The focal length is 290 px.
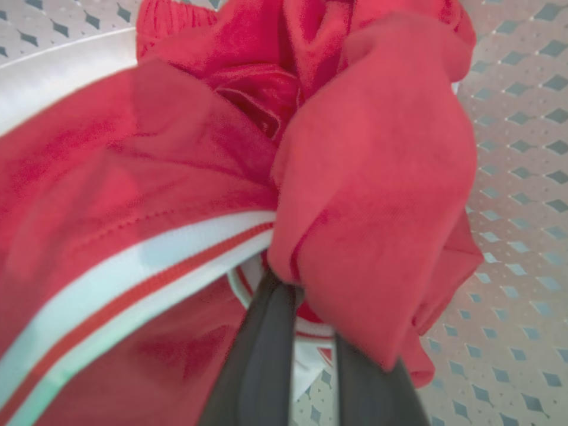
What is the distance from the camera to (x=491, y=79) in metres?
0.112

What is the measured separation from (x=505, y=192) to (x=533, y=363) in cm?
8.0

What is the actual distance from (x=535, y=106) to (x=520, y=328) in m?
0.103

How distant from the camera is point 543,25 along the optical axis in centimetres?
8.6

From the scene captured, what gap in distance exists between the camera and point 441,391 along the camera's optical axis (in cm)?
14.7

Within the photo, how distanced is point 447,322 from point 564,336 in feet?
0.192

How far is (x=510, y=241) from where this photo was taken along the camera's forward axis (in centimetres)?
13.2

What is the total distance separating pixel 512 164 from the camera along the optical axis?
0.396 feet

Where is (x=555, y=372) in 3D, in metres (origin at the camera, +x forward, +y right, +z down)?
(0.114, 0.118, 0.070)

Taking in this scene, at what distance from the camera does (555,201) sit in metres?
0.108

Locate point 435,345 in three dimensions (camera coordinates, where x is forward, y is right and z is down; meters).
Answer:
(0.164, 0.089, 0.078)

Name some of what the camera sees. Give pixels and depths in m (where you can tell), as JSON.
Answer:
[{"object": "basket wall", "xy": [548, 177], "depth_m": 0.108}, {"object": "clothing", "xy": [376, 177]}]

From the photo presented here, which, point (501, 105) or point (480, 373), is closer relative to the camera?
point (501, 105)

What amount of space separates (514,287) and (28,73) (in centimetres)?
23.4

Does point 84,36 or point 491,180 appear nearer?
point 84,36

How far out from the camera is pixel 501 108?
0.115 meters

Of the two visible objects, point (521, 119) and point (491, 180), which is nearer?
point (521, 119)

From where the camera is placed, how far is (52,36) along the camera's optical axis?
10.4 cm
